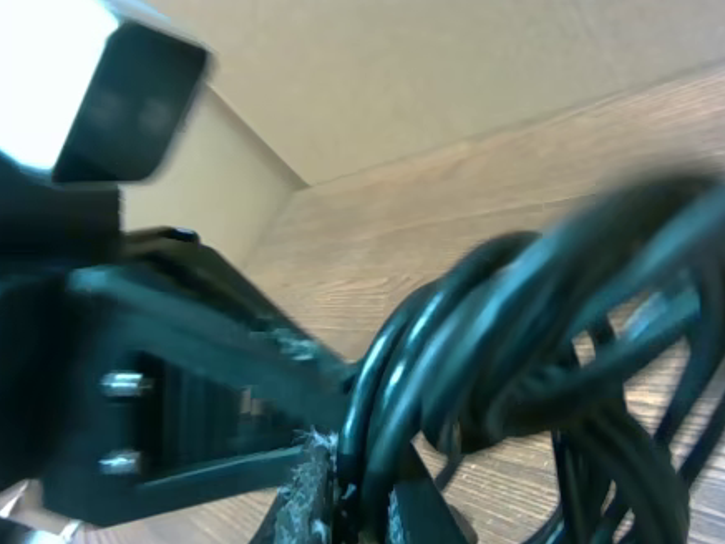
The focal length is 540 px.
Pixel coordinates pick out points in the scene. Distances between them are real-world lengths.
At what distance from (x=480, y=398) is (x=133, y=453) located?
0.088 meters

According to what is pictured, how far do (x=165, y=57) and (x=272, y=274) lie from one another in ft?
2.781

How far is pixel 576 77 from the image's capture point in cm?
62.9

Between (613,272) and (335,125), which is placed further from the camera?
(335,125)

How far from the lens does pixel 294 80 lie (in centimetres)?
88.6

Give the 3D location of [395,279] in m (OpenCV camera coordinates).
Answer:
(0.043, 0.009, 0.692)

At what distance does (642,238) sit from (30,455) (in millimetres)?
149

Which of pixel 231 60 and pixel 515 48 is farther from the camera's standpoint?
pixel 231 60

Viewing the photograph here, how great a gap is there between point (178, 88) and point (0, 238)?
0.190ft

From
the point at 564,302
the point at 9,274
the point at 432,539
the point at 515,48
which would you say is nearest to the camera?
the point at 432,539

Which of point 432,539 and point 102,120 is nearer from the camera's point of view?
point 432,539

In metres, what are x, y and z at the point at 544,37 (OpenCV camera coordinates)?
(0.211, -0.270, 0.609)

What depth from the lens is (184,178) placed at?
1054mm

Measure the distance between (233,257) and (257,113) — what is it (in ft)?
0.952

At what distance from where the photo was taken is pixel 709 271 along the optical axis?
0.095 meters

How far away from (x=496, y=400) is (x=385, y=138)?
834mm

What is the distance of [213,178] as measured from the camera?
1084 millimetres

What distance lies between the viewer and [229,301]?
5.61 inches

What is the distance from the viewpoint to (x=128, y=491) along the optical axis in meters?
0.132

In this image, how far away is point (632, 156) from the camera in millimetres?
538

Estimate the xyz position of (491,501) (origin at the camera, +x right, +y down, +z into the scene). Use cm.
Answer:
(10.0, 17.7, 41.1)

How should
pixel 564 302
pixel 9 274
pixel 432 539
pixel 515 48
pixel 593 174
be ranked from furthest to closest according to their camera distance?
1. pixel 515 48
2. pixel 593 174
3. pixel 9 274
4. pixel 564 302
5. pixel 432 539

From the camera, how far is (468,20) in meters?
0.642
